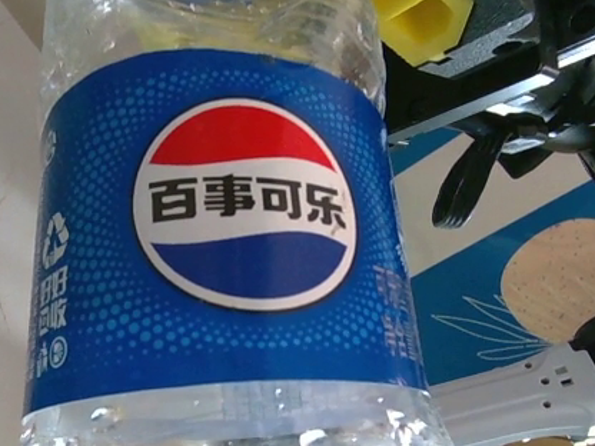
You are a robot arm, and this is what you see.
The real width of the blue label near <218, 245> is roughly 5.2 cm.
